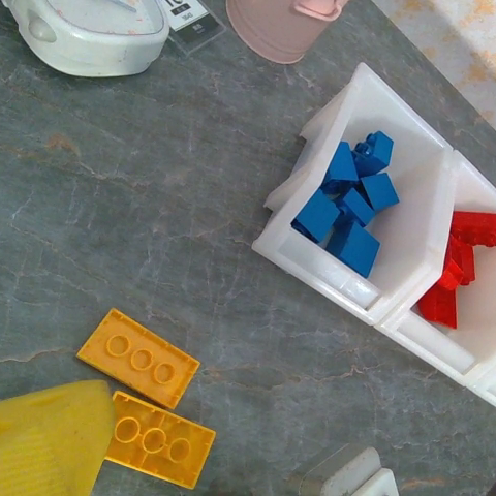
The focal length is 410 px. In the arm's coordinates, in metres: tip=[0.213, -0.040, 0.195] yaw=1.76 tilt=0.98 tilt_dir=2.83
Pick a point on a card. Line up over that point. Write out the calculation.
Card: pixel (190, 16)
Spot straight below the gripper: (135, 402)
Gap right in the picture ≈ 0.005 m
Gap up in the picture ≈ 0.306 m
Picture right, in the arm's axes = (cos(yaw), sin(yaw)) = (cos(1.76), sin(1.76)) = (-0.188, 0.982)
Picture up, in the arm's axes = (-sin(yaw), cos(yaw)) = (-0.982, -0.188)
Move = gap right × picture right + gap up × picture up = 0.005 × (-0.188, 0.982) + 0.306 × (-0.982, -0.188) = (-0.301, -0.053) m
Target = tip + move = (0.213, -0.040) + (-0.301, -0.053) = (-0.088, -0.093) m
Distance to move = √((-0.301)² + (-0.053)²) = 0.306 m
Lined up already (within 0.02 m)? 0.306 ≥ 0.02, so no
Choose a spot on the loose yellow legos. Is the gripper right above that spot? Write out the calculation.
Loose yellow legos: pixel (138, 358)
Spot straight below the gripper: (135, 402)
Gap right in the picture ≈ 0.002 m
Gap up in the picture ≈ 0.024 m
Picture right, in the arm's axes = (cos(yaw), sin(yaw)) = (cos(1.76), sin(1.76)) = (-0.188, 0.982)
Picture up, in the arm's axes = (-sin(yaw), cos(yaw)) = (-0.982, -0.188)
Move = gap right × picture right + gap up × picture up = 0.002 × (-0.188, 0.982) + 0.024 × (-0.982, -0.188) = (-0.024, -0.003) m
Target = tip + move = (0.213, -0.040) + (-0.024, -0.003) = (0.189, -0.043) m
Distance to move = √((-0.024)² + (-0.003)²) = 0.024 m
Lined up (within 0.02 m)? 0.024 ≥ 0.02, so no
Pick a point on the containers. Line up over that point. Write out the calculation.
Containers: pixel (433, 222)
Spot straight below the gripper: (135, 402)
Gap right in the picture ≈ 0.200 m
Gap up in the picture ≈ 0.136 m
Picture right, in the arm's axes = (cos(yaw), sin(yaw)) = (cos(1.76), sin(1.76)) = (-0.188, 0.982)
Picture up, in the arm's axes = (-sin(yaw), cos(yaw)) = (-0.982, -0.188)
Move = gap right × picture right + gap up × picture up = 0.200 × (-0.188, 0.982) + 0.136 × (-0.982, -0.188) = (-0.171, 0.171) m
Target = tip + move = (0.213, -0.040) + (-0.171, 0.171) = (0.042, 0.131) m
Distance to move = √((-0.171)² + 0.171²) = 0.242 m
Lined up already (within 0.02 m)? 0.242 ≥ 0.02, so no
